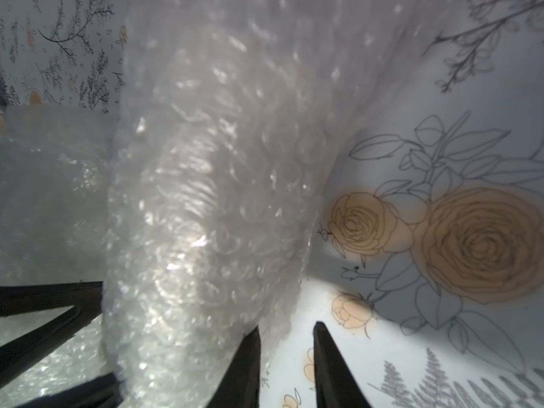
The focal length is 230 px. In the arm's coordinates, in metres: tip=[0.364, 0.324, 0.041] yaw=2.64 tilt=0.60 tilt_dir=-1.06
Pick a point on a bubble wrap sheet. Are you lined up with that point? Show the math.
Bubble wrap sheet: at (32, 217)
Going straight down, the gripper lands at: (310, 305)
Offset right in the picture ≈ -0.113 m
Offset up in the picture ≈ 0.042 m
Picture right, in the arm's axes = (cos(yaw), sin(yaw)) = (cos(2.64), sin(2.64)) = (-0.877, 0.481)
Picture up, in the arm's axes = (-sin(yaw), cos(yaw)) = (-0.481, -0.877)
Move = offset right · picture right + offset up · picture up = -0.113 · (-0.877, 0.481) + 0.042 · (-0.481, -0.877) = (0.079, -0.091) m
Target = tip + move = (0.364, 0.324) + (0.079, -0.091) = (0.443, 0.233) m
Length of the move = √(0.079² + (-0.091)²) = 0.121 m
Lined up (within 0.02 m)? 0.121 ≥ 0.02, so no
